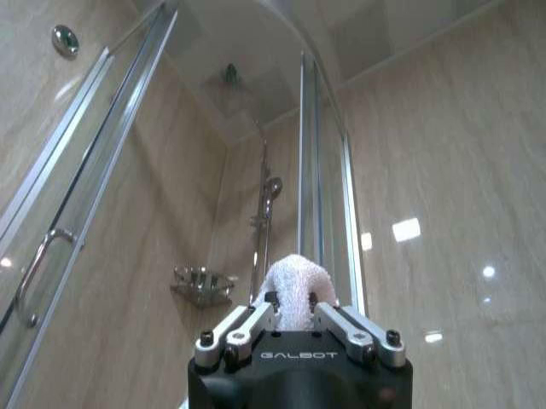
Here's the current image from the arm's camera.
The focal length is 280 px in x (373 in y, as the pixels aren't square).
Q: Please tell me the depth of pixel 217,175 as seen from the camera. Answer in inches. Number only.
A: 65.7
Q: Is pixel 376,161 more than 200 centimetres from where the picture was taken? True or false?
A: False.
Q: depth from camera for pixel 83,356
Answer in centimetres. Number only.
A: 86.2
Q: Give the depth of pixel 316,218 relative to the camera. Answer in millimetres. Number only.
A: 732
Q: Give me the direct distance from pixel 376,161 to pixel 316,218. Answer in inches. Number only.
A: 23.4
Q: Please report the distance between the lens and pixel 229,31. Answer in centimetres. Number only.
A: 136.9
